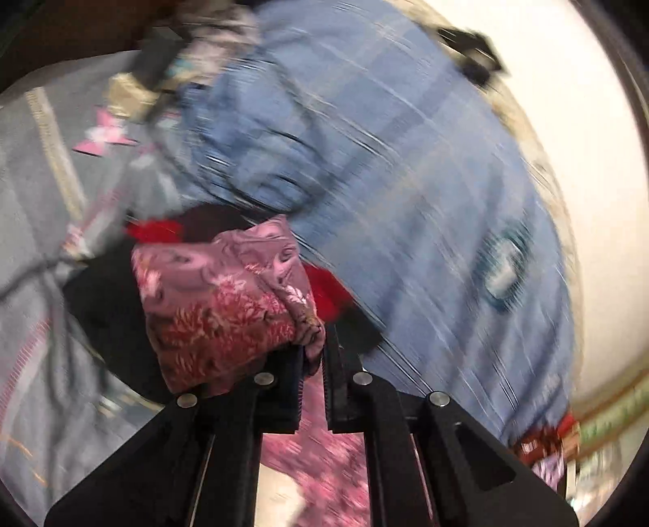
[request] Estimate how far from the lens the point at (140, 140) is.
[reply] 18cm
[request] Okay, how far behind the point at (157, 141) does the point at (498, 170) sit?
[reply] 6cm
[request] How far back from the lens is the point at (321, 120)?
[reply] 25cm
[request] What depth would a depth sensor at the camera report for the point at (263, 153)?
[reply] 26cm
[request] If I'm looking through this camera, how far away is the point at (330, 460)?
[reply] 24cm
[request] How much is the distance from the point at (157, 141) to the point at (498, 170)?
[reply] 43cm
[request] How far away does the point at (409, 181) sit from the point where this was shot?
[reply] 28cm
